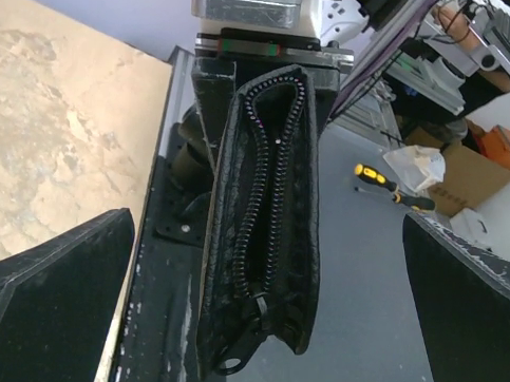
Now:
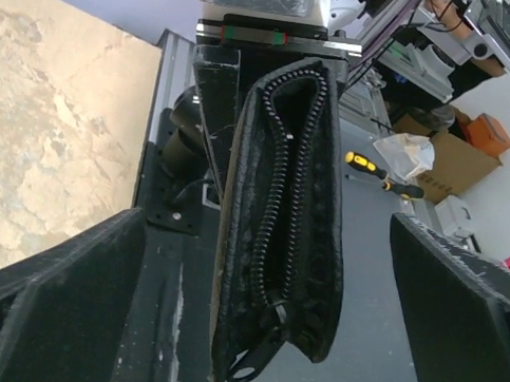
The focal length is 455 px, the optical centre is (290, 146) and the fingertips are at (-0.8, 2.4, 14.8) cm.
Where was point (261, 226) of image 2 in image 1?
[243, 222]
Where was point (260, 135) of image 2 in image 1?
[243, 138]
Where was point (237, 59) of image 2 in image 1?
[232, 70]
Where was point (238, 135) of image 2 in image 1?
[223, 139]
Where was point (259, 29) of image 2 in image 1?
[254, 41]
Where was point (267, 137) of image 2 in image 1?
[250, 140]
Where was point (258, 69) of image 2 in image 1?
[247, 78]
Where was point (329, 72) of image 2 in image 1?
[308, 78]
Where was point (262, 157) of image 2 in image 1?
[245, 159]
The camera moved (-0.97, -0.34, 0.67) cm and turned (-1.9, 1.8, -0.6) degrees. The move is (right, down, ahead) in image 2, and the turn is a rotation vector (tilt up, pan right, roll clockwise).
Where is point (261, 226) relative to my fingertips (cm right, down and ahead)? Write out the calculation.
In image 1: (243, 222)
Lens distortion: small
Corrected for the turn = (243, 222) rotated by (1.9, -1.8, 0.6) degrees = (228, 206)
Disparity in x = 228 - 261 = -33 px
Pixels from centre = 228 - 290 = -62 px
Depth = (focal length * move right - pixels from centre * move ahead) / disparity = (455 * (-0.97) - (-62) * 0.67) / (-33) = (-441.35 - (-41.54)) / (-33) = -399.81 / (-33) = 12.1 cm
Right of the camera = (x - centre x) * depth / focal length = (261 - 290) * 12.1 / 455 = -0.8 cm
Down from the camera = (y - centre y) * depth / focal length = (226 - 146) * 12.1 / 455 = 2.1 cm
Offset = (right, down, depth) - fingertips = (-0.8, 2.1, 12.1) - (-0.8, 2.4, 14.8) = (0.0, -0.3, -2.7) cm
Between the fingers? no
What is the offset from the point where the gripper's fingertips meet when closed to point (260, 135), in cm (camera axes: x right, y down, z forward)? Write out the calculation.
In image 1: (243, 138)
Lens distortion: small
Corrected for the turn = (243, 138) rotated by (1.9, -1.8, 0.6) degrees = (229, 122)
Disparity in x = 229 - 260 = -31 px
Pixels from centre = 229 - 290 = -61 px
Depth = (focal length * move right - pixels from centre * move ahead) / disparity = (455 * (-0.97) - (-61) * 0.67) / (-31) = (-441.35 - (-40.87)) / (-31) = -400.48 / (-31) = 12.9 cm
Right of the camera = (x - centre x) * depth / focal length = (260 - 290) * 12.9 / 455 = -0.9 cm
Down from the camera = (y - centre y) * depth / focal length = (135 - 146) * 12.9 / 455 = -0.3 cm
Offset = (right, down, depth) - fingertips = (-0.9, -0.3, 12.9) - (-0.8, 2.4, 14.8) = (-0.1, -2.7, -1.9) cm
Between the fingers? no
